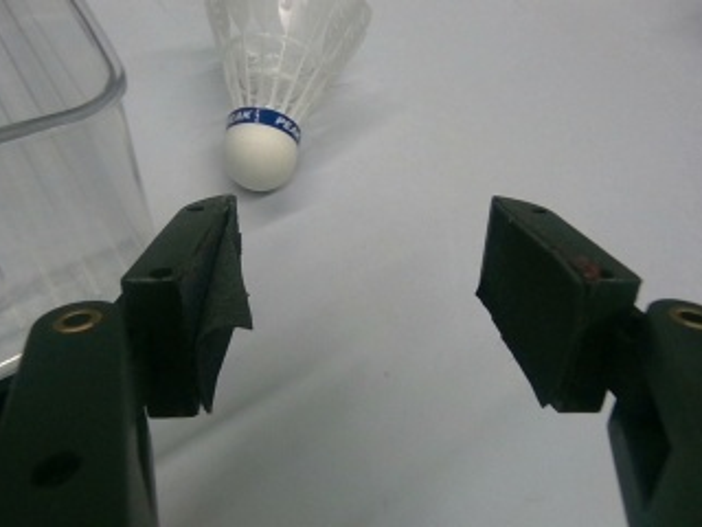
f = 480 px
what depth is pixel column 380, row 319 at
I need it in cm.
15.9 cm
When you look at this photo, can you tell me which of the two, pixel column 209, row 185 or pixel column 624, row 222, is positioned farther away from the camera that took it?
pixel column 624, row 222
Which one is closer up, pixel column 218, row 170 or pixel column 536, row 304?
pixel column 536, row 304
Compute the norm of the vector from pixel column 209, row 185 to pixel column 536, row 304. I need it in cm.
12.4 cm
Tell me the distance from the viewpoint to pixel column 106, row 93. I need it in cm.
18.4 cm
Estimate the true distance between pixel column 218, row 170 and pixel column 624, row 222. I need it in cm.
16.7 cm
What's the camera's distance to pixel column 431, row 236, in cm?
18.0 cm
